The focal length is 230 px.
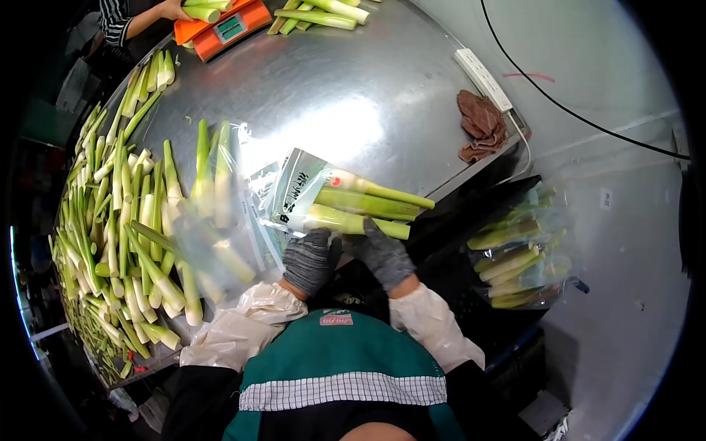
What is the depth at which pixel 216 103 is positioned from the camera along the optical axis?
0.444 meters

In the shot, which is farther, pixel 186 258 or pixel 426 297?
pixel 186 258

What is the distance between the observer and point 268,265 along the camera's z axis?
0.440 m

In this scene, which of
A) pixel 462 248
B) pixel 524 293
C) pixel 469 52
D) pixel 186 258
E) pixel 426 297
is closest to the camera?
pixel 426 297

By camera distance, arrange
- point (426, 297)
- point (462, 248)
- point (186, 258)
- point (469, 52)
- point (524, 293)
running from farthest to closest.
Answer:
1. point (462, 248)
2. point (524, 293)
3. point (469, 52)
4. point (186, 258)
5. point (426, 297)

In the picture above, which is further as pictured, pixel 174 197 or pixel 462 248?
pixel 462 248

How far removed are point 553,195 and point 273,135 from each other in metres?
0.726

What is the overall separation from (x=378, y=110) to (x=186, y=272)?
0.554 m

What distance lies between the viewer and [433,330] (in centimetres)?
30.5

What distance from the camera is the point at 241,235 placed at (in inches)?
17.00

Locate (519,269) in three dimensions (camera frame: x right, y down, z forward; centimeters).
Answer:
(48.5, 13.9, 51.8)

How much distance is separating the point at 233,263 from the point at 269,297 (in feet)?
0.514

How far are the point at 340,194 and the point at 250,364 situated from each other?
307mm

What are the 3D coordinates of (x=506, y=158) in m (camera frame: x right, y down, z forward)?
(0.517, -0.213, 0.610)

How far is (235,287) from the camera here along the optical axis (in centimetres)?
41.8

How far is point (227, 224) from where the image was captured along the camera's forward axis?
42.0cm

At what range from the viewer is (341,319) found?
0.894ft

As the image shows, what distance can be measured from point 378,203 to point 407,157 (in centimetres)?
13.7

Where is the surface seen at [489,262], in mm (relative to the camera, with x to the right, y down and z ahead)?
(434, 129, 619)

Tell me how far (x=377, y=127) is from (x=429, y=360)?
43.9cm

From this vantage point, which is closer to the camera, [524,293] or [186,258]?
[186,258]

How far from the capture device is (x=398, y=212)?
0.409 meters

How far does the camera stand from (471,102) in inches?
17.22
